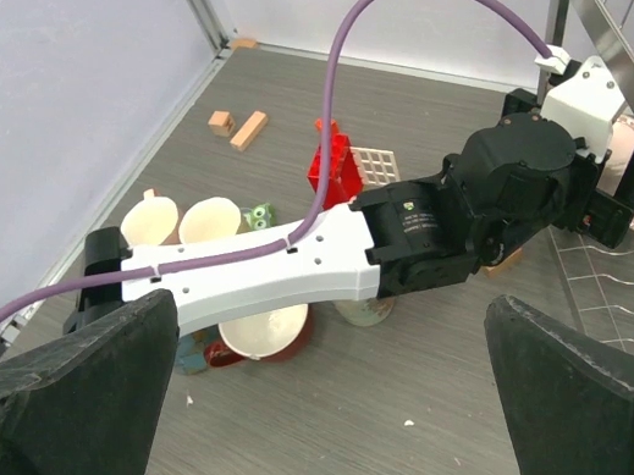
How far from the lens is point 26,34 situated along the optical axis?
782mm

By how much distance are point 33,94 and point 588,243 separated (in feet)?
2.683

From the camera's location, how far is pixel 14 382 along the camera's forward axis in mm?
84

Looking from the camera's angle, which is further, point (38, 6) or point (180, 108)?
point (180, 108)

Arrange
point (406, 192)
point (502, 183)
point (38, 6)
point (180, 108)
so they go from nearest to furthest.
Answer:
1. point (502, 183)
2. point (406, 192)
3. point (38, 6)
4. point (180, 108)

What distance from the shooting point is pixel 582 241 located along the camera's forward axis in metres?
0.630

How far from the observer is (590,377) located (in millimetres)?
86

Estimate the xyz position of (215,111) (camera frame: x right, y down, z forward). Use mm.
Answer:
(-171, -214, 907)

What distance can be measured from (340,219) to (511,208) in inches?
4.85

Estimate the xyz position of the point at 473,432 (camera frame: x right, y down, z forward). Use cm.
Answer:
(17.1, 21.4, 56.8)

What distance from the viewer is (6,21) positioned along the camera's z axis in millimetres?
756

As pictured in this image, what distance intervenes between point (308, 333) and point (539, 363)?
54.2cm

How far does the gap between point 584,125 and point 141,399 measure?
1.269ft

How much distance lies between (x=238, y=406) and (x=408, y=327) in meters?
0.232

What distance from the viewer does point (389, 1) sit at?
80.7 cm

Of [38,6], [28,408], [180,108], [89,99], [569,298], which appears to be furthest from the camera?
[180,108]

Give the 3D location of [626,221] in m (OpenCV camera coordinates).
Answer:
(0.265, -0.014, 0.439)

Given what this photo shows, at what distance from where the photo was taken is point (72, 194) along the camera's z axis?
93.4 centimetres

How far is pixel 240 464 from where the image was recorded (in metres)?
0.621

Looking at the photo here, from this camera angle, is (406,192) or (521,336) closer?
(521,336)

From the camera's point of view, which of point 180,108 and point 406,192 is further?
point 180,108

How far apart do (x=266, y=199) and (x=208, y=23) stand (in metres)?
0.453

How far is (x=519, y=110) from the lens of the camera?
0.461m
